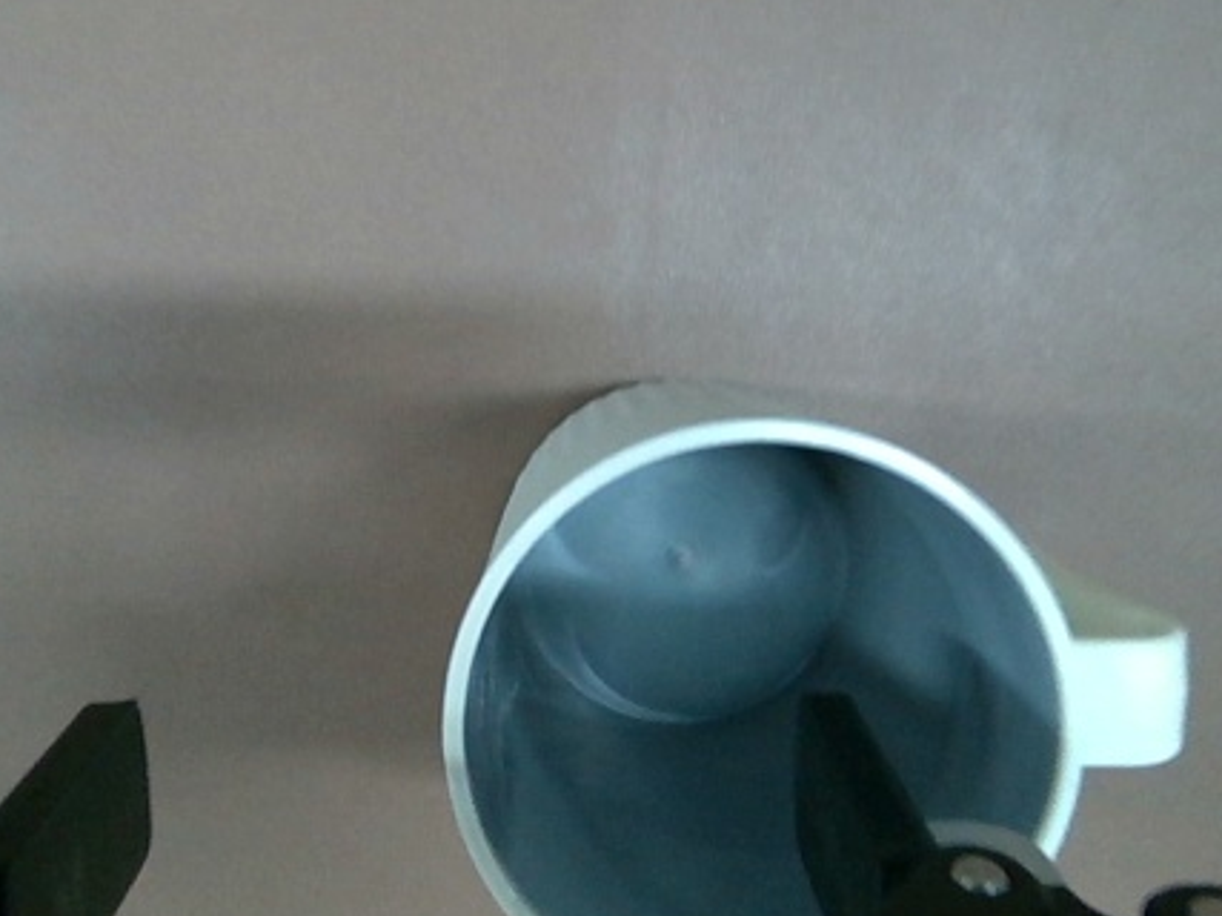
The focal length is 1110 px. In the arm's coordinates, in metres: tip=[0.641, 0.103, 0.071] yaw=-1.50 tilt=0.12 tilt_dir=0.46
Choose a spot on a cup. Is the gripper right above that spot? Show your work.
Cup: pixel (768, 571)
Where the gripper would land: (472, 719)
Error right in the image: about 0.055 m
Error up in the image: about 0.006 m
Image right, in the arm's axes = (cos(yaw), sin(yaw)) = (cos(-1.50), sin(-1.50)) = (0.071, -0.997)
Image up, in the arm's axes = (-sin(yaw), cos(yaw)) = (0.997, 0.071)
Move = error right * image right + error up * image up = 0.055 * (0.071, -0.997) + 0.006 * (0.997, 0.071) = (0.010, -0.054) m
New position = tip + move = (0.641, 0.103) + (0.010, -0.054) = (0.651, 0.049) m
Length of the move = sqrt(0.010^2 + (-0.054)^2) = 0.055 m
Lined up (within 0.02 m)? 0.055 >= 0.02, so no
